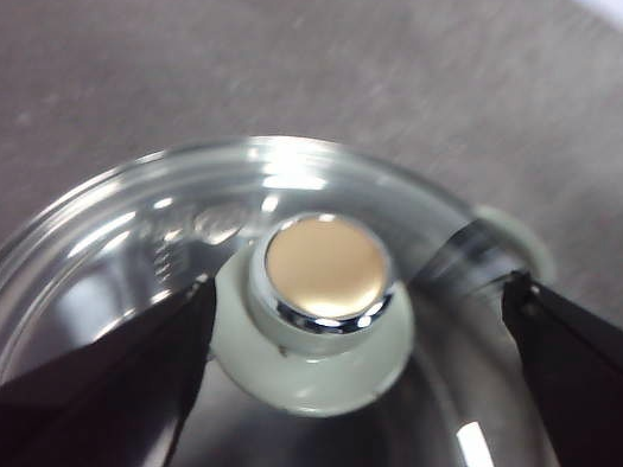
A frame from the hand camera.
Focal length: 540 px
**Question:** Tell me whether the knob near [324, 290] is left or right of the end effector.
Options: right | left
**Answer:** left

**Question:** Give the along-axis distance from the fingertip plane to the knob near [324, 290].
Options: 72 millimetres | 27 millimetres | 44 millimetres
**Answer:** 27 millimetres

